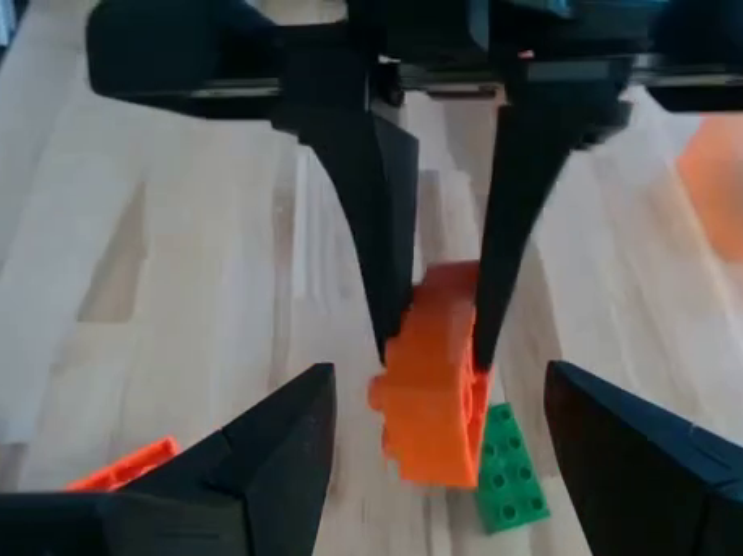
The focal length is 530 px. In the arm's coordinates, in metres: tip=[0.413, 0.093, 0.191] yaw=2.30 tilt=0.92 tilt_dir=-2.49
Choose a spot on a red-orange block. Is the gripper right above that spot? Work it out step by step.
Red-orange block: at (429, 394)
Going straight down, the gripper lands at: (377, 525)
Error right in the image: about 0.001 m
Error up in the image: about 0.009 m
Image right, in the arm's axes = (cos(yaw), sin(yaw)) = (cos(2.30), sin(2.30)) = (-0.666, 0.746)
Image up, in the arm's axes = (-sin(yaw), cos(yaw)) = (-0.746, -0.666)
Move = error right * image right + error up * image up = 0.001 * (-0.666, 0.746) + 0.009 * (-0.746, -0.666) = (-0.007, -0.005) m
New position = tip + move = (0.413, 0.093) + (-0.007, -0.005) = (0.406, 0.088) m
Length of the move = sqrt((-0.007)^2 + (-0.005)^2) = 0.009 m
Lined up (within 0.02 m)? 0.009 < 0.02, so yes
